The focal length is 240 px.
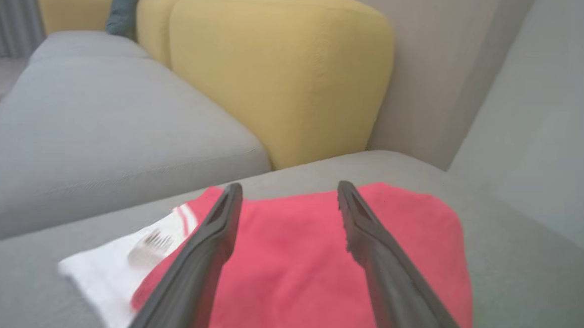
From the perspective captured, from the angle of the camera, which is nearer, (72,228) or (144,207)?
(72,228)

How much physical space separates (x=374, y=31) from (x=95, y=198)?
0.656 meters

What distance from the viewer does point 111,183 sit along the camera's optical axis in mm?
403

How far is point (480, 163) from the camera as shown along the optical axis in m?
0.756

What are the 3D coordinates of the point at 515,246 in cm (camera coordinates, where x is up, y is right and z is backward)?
(-12.2, 32.8, -34.6)

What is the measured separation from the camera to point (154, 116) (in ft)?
1.871

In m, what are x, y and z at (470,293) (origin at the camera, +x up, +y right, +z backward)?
(-0.100, 0.137, -0.181)

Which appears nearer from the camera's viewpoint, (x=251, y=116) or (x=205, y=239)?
(x=205, y=239)

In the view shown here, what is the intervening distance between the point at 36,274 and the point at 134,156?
0.900ft

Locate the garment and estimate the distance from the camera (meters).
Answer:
(292, 257), 0.190 meters

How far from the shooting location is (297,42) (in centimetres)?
53.5

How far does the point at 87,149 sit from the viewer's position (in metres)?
0.425

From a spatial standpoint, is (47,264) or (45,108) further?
(45,108)

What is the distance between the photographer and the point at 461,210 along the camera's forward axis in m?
0.403

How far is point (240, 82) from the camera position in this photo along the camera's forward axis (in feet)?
2.410

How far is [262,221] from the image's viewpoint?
0.704 feet

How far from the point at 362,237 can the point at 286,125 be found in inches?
21.47

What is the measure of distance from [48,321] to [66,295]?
22 millimetres
